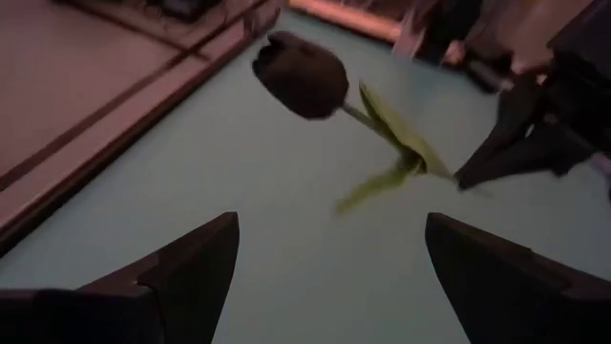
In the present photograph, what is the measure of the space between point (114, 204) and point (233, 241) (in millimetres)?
394

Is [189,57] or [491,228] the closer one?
[491,228]

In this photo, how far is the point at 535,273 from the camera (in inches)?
2.52

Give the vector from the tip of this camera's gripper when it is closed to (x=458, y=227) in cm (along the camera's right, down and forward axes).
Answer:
(3.5, -0.3, -1.8)

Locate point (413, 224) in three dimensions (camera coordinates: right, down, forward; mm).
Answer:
(156, 72, 453)

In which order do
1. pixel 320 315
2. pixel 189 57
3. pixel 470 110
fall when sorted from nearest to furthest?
pixel 320 315 < pixel 470 110 < pixel 189 57

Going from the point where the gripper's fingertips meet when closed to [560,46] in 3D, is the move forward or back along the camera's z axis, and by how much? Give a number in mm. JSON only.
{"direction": "forward", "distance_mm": 95}

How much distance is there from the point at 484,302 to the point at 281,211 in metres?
0.373

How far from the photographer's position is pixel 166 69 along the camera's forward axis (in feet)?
6.757

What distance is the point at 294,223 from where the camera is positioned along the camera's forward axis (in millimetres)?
431

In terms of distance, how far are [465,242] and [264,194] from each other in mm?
385

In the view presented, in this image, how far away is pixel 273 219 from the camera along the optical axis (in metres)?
0.432

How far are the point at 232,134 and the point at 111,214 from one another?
0.212 m

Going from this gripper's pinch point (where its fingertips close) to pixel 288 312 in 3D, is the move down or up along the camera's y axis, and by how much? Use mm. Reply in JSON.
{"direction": "down", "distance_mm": 142}

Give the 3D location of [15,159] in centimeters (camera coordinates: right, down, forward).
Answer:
(-143.6, -7.8, 150.5)

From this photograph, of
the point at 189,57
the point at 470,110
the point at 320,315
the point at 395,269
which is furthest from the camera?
the point at 189,57

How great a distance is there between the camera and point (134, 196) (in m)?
0.426

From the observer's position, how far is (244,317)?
1.154 feet

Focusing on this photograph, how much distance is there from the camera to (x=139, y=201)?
423mm

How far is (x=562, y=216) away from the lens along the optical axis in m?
0.495

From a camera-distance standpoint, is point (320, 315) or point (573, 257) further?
point (573, 257)

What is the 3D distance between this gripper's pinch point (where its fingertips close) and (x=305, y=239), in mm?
317

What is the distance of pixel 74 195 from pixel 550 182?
2.468 ft

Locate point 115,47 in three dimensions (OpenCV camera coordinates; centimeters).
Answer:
(-134.9, -89.4, 214.4)

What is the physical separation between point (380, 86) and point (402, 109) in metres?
0.073

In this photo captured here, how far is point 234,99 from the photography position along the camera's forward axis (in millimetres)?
568

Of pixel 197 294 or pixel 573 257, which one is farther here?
pixel 573 257
